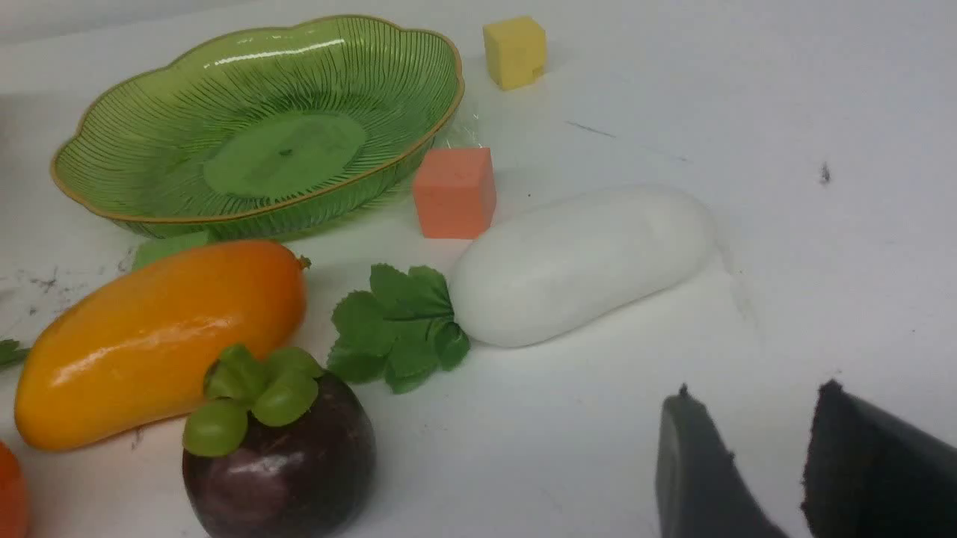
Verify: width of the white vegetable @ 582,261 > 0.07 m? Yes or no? no
